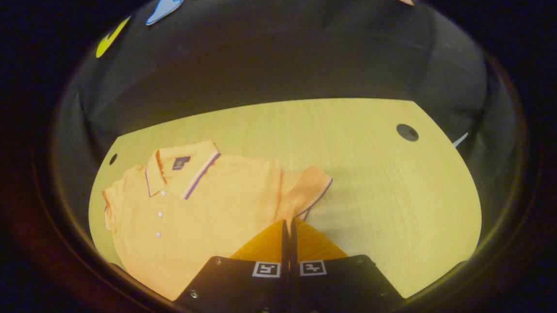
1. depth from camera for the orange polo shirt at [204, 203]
That's 196 millimetres.
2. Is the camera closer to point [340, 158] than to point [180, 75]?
Yep
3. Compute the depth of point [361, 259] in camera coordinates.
That's 61 millimetres.
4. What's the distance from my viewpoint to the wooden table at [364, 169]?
I'd estimate 212 millimetres.
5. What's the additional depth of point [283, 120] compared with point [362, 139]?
Looks like 67 millimetres.
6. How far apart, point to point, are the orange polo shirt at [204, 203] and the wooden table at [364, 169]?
Best guess: 244 millimetres.
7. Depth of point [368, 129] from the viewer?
270 millimetres.
